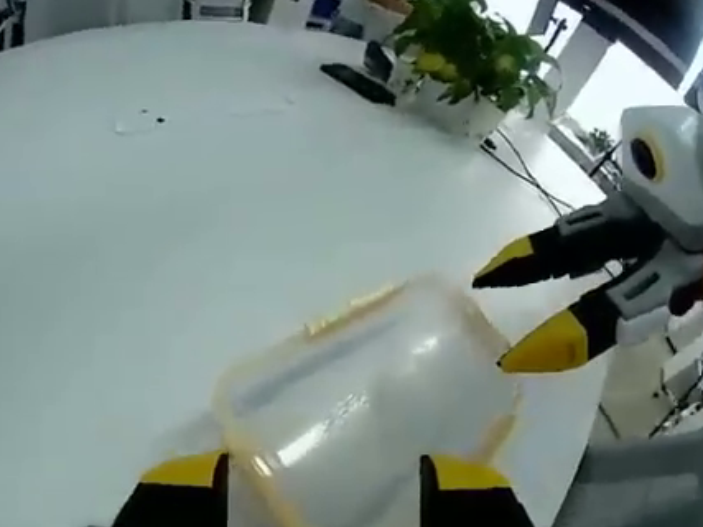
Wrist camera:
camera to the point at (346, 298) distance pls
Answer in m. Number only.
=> 0.280
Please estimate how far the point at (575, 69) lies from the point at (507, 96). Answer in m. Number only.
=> 5.116
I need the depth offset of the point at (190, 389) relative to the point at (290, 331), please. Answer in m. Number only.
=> -0.056
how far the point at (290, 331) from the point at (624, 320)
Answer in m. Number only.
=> 0.210
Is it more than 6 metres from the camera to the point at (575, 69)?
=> No.
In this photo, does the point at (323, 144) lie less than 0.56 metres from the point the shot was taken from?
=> Yes.
